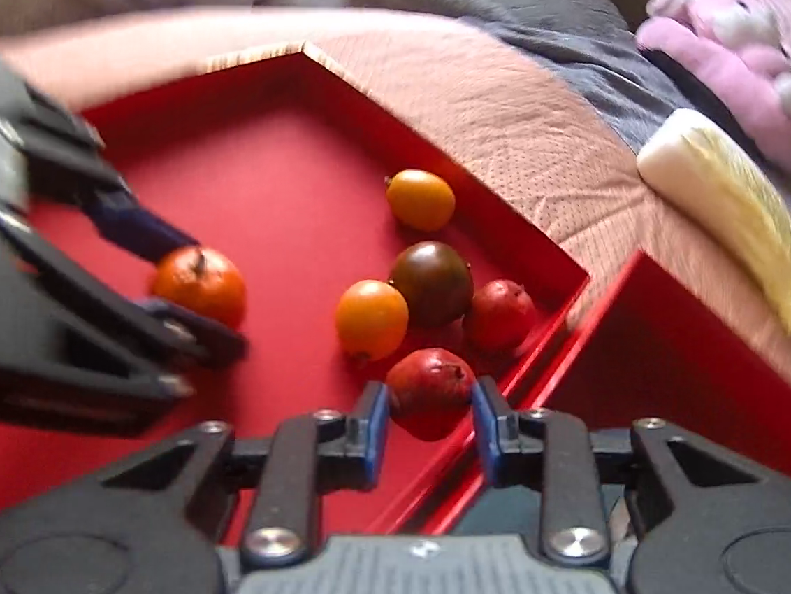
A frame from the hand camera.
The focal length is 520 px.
When adding a border on one side to centre the red tray located at (269, 156), which side is left without a border, right or left?

right

If the camera turned toward the red tray located at (269, 156) and badly overshot, from which edge of the view would the red tray located at (269, 156) leave, left or right?

right

